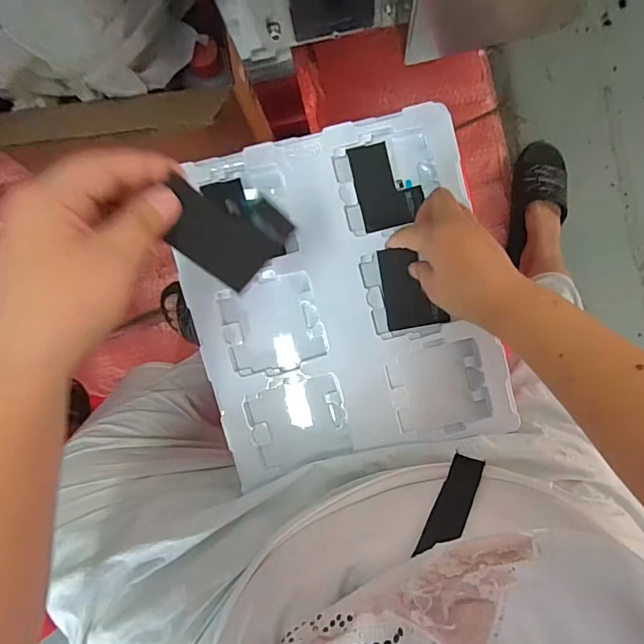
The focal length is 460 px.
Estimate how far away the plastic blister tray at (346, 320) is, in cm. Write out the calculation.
Endpoints: (296, 137), (367, 452)
Actual size ~ 30.7 cm
Size in the image = sqrt((367 - 296)**2 + (452 - 137)**2) = 323 px
Distance from the camera = focal length * actual size / size in the image = 460 * 30.7 / 323 = 43.7 cm
